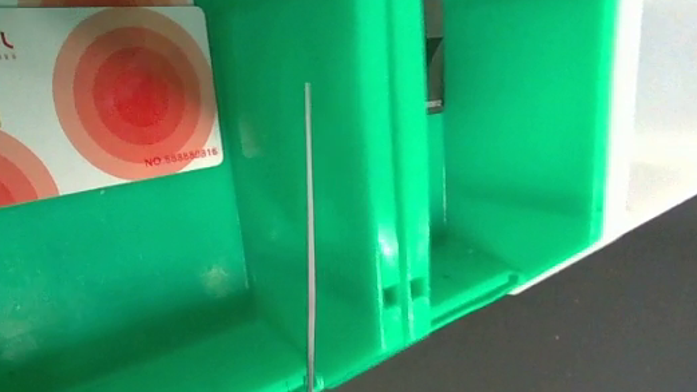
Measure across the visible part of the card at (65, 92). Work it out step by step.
True span ≈ 5.4 cm
Opposite edges: (50, 8), (84, 190)
Span in the image = √((84 − 50)² + (190 − 8)²) = 185 px
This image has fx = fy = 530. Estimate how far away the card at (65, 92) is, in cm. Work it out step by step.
Distance = focal length × true span / span in the image = 530 × 5.4 / 185 = 15.5 cm
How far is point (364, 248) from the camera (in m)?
0.15
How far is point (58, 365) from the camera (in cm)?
17.6
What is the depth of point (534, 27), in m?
0.21
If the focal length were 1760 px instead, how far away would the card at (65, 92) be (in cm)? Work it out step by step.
Distance = focal length × true span / span in the image = 1760 × 5.4 / 185 = 51.4 cm
